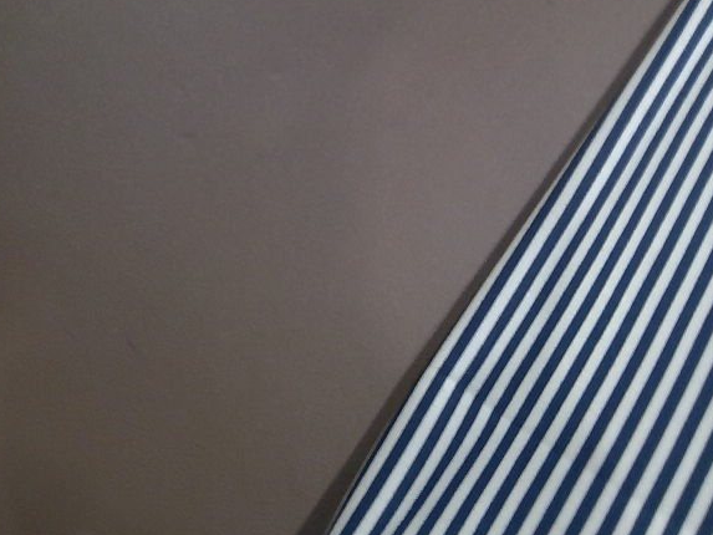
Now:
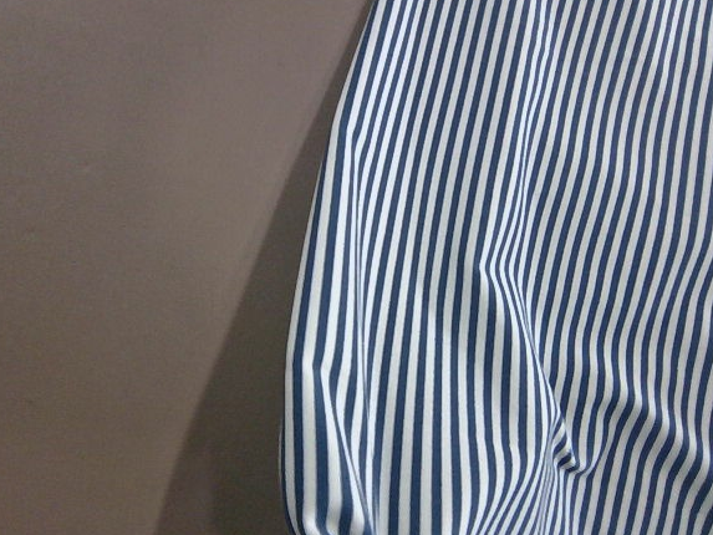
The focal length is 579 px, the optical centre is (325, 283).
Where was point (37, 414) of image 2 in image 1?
[138, 364]
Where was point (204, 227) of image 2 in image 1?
[402, 183]
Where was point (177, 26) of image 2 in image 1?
out of view
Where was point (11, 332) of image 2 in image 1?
[134, 253]
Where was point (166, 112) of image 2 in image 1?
[388, 29]
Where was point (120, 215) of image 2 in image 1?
[300, 143]
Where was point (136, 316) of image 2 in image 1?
[289, 274]
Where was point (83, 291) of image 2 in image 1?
[233, 226]
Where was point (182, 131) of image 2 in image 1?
[403, 56]
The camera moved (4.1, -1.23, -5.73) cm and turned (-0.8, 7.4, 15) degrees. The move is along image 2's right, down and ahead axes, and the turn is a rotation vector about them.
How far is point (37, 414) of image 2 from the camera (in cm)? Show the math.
Match in image 1: (138, 364)
Lens distortion: small
Corrected for the turn = (138, 364) rotated by (0.8, -7.4, -15) degrees = (81, 417)
Parallax in x = 81 − 37 = 44 px
Pixels from centre = 81 − 325 = -244 px
Depth = (focal length × move right − pixels from centre × move ahead) ÷ parallax = (579 × 4.1 − (-244) × (-5.73)) ÷ 44 = (2373.9 − 1398.12) ÷ 44 = 975.78 ÷ 44 = 22.2 cm
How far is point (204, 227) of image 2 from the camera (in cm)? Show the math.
Match in image 1: (402, 183)
Lens distortion: small
Corrected for the turn = (402, 183) rotated by (0.8, -7.4, -15) degrees = (298, 169)
Parallax in x = 298 − 204 = 94 px
Pixels from centre = 298 − 325 = -27 px
Depth = (focal length × move right − pixels from centre × move ahead) ÷ parallax = (579 × 4.1 − (-27) × (-5.73)) ÷ 94 = (2373.9 − 154.71) ÷ 94 = 2219.19 ÷ 94 = 23.6 cm
